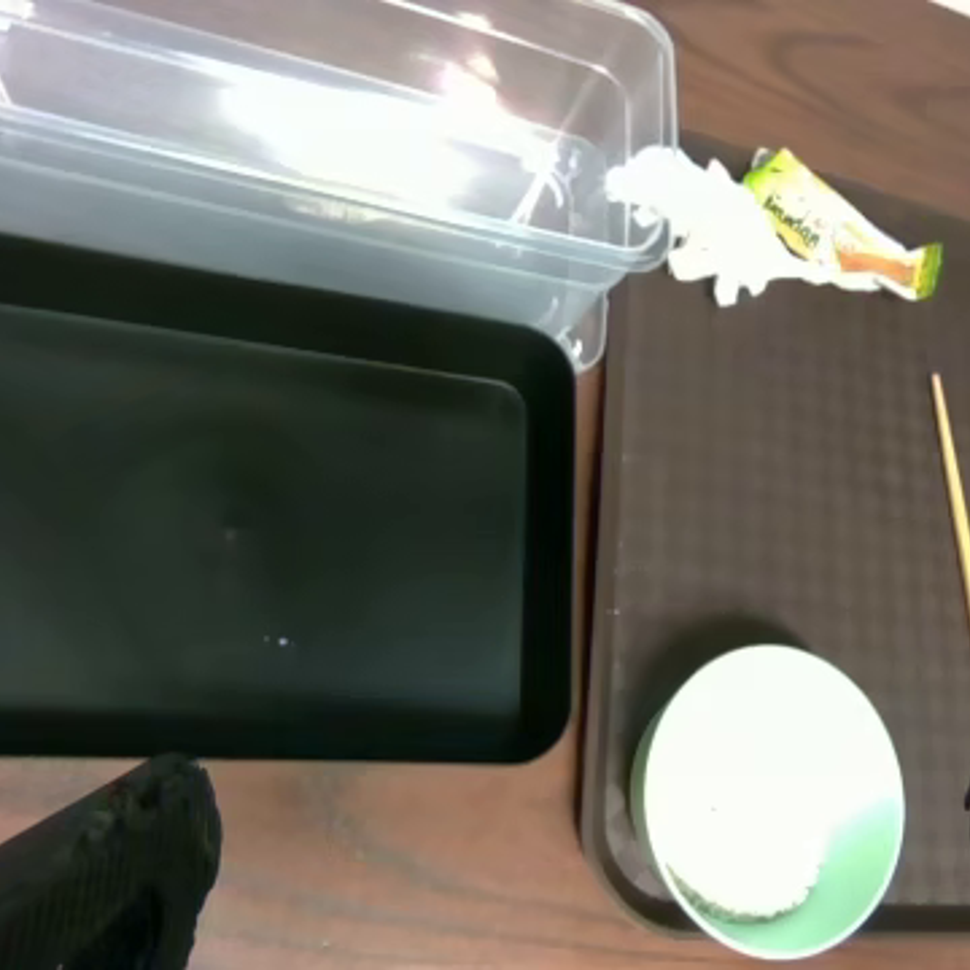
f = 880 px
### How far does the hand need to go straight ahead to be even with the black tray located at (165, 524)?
23.5 cm.

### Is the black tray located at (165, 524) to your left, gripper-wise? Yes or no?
Yes.

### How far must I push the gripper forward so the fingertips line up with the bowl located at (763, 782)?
21.9 cm.

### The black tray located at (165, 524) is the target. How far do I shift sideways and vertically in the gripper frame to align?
Left 16.9 cm; down 9.5 cm.

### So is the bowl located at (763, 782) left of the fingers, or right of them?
Right.

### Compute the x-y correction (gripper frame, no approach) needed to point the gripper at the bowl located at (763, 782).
Right 7.8 cm; down 21.5 cm.

